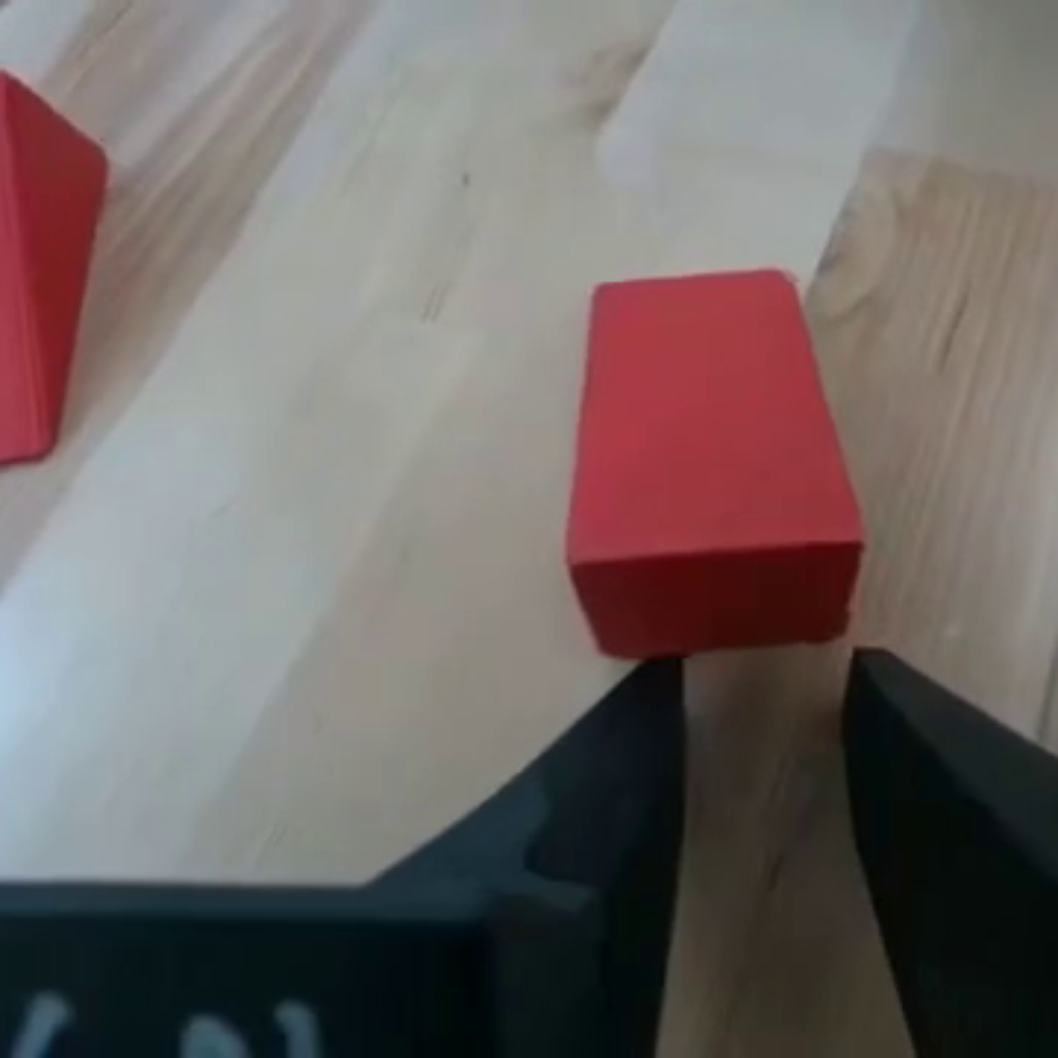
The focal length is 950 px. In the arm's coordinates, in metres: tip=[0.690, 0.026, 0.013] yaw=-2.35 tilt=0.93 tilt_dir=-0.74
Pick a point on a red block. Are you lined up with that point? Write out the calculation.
Red block: at (712, 442)
Where the gripper would land if lowered vertically: (762, 694)
Gap right in the picture ≈ -0.005 m
Gap up in the picture ≈ 0.015 m
Picture right, in the arm's axes = (cos(yaw), sin(yaw)) = (cos(-2.35), sin(-2.35)) = (-0.703, -0.711)
Picture up, in the arm's axes = (-sin(yaw), cos(yaw)) = (0.711, -0.703)
Move = gap right × picture right + gap up × picture up = -0.005 × (-0.703, -0.711) + 0.015 × (0.711, -0.703) = (0.014, -0.007) m
Goal = tip + move = (0.690, 0.026) + (0.014, -0.007) = (0.704, 0.019) m
Distance to move = √(0.014² + (-0.007)²) = 0.016 m
Lined up (within 0.02 m)? 0.016 < 0.02, so yes
